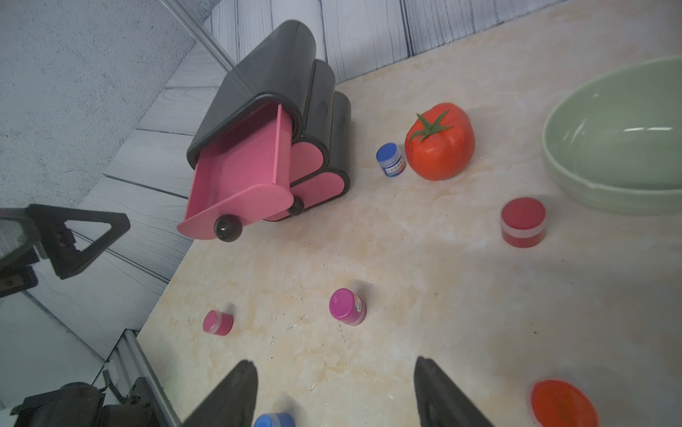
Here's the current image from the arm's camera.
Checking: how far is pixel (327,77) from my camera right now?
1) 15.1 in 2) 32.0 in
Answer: 1
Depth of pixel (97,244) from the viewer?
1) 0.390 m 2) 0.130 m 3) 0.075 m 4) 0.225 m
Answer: 4
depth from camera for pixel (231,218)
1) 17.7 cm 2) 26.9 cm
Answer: 2
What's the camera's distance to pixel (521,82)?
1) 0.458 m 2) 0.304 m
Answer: 2
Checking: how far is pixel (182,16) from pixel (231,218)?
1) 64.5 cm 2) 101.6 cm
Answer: 1
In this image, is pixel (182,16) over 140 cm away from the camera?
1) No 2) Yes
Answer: 1
